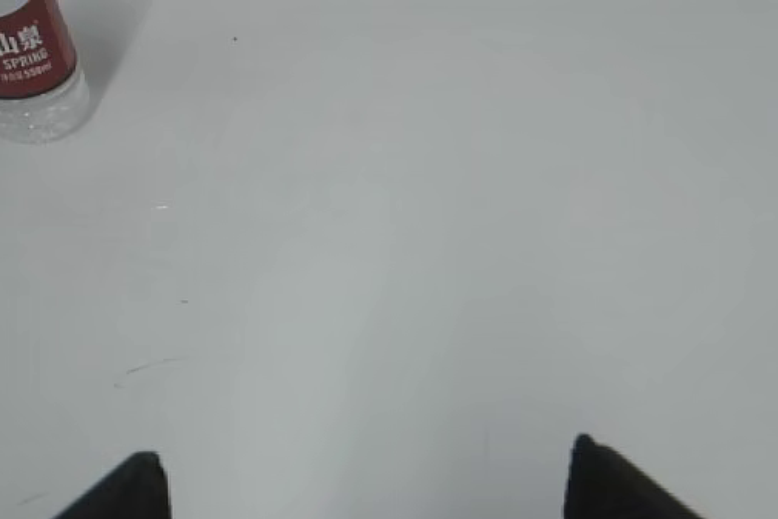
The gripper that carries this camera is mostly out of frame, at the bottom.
- gripper to the bottle at [11, 46] move?? left right up down fwd back
(1) right 17.9 cm / up 4.9 cm / forward 32.8 cm
(2) right 17.9 cm / down 4.9 cm / forward 32.8 cm
(3) left 17.9 cm / down 4.9 cm / forward 32.8 cm
(4) left 17.9 cm / up 4.9 cm / forward 32.8 cm
- 4
